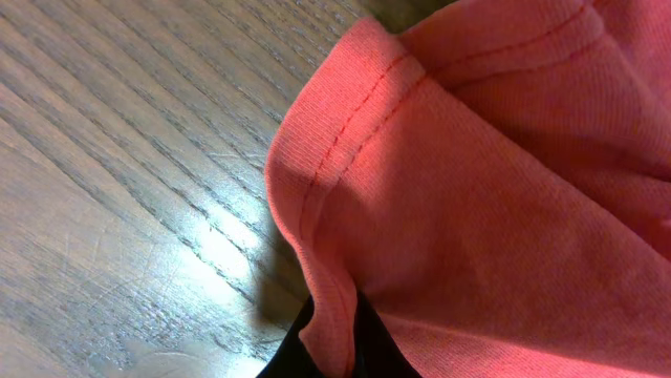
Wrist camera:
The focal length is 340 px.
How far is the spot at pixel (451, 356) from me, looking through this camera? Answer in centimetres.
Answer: Roughly 10 centimetres from the viewpoint.
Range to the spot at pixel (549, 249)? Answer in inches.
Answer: Depth: 4 inches.
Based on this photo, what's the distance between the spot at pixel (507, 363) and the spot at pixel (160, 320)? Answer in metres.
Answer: Just about 0.10 metres.
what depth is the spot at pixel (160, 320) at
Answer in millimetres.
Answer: The camera is 100 millimetres from the spot at pixel (160, 320).
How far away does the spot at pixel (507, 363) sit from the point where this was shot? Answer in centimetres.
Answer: It's about 10 centimetres away.
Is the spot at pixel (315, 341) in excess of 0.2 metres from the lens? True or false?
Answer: False.
